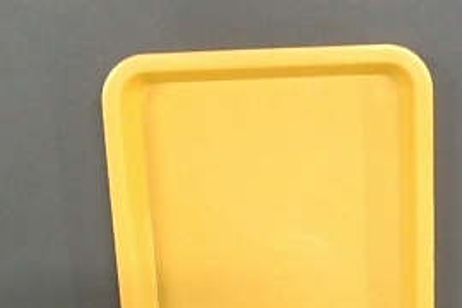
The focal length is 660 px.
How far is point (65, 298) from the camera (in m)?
0.60
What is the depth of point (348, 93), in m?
0.55
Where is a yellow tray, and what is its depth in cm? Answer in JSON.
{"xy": [269, 242], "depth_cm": 57.9}
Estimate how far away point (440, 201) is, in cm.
56.9
